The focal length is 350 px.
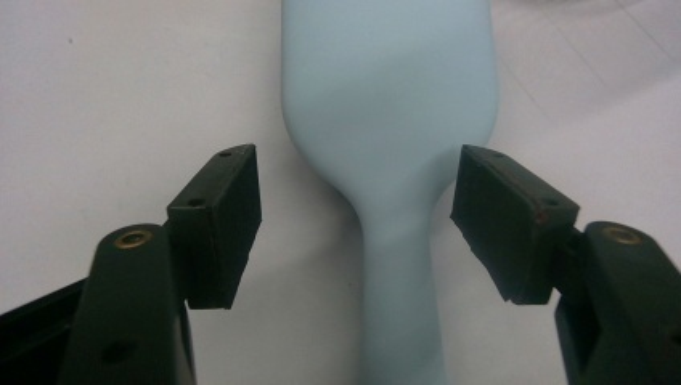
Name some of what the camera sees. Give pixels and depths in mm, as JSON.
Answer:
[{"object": "brush", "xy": [391, 121], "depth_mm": 108}]

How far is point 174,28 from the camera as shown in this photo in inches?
6.53

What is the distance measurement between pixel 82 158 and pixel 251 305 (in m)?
0.099

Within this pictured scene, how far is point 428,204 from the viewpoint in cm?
10.4

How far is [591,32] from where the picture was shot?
15.4cm

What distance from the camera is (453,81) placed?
0.330ft

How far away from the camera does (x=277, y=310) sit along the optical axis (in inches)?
5.09

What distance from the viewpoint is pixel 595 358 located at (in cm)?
6.0

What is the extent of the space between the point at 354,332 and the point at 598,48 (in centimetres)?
15.9

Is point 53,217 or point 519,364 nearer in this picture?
point 519,364

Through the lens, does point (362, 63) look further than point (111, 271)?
Yes

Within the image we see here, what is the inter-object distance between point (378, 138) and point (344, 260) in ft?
0.164

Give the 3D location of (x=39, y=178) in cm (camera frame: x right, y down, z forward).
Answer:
(-12.9, -0.6, 14.8)

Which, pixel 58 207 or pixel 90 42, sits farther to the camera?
pixel 90 42

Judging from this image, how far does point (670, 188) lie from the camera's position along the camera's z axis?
134mm

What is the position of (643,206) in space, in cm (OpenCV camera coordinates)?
(11.6, 0.5, 13.3)

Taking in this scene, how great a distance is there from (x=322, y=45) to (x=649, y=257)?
0.091m

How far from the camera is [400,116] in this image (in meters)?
0.106
